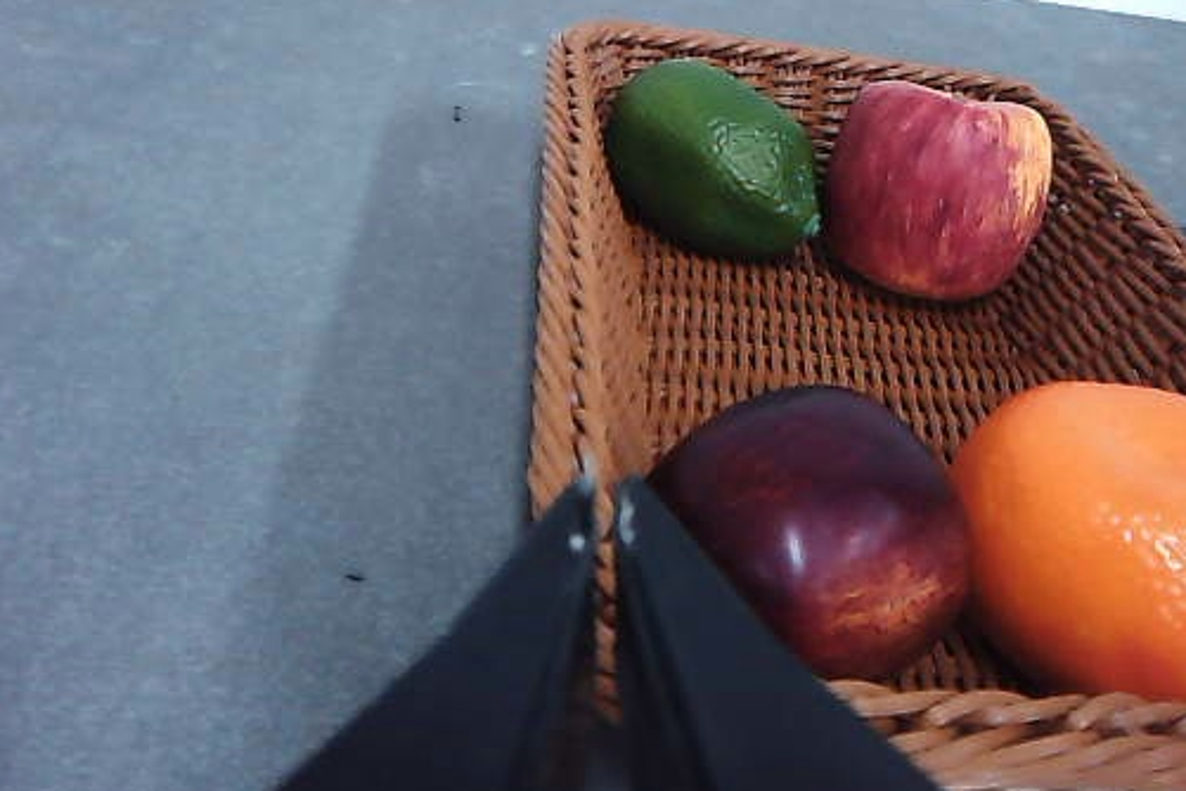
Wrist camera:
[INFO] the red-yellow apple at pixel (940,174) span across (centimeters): 6.9
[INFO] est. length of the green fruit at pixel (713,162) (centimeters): 8.3
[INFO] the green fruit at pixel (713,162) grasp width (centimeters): 5.7
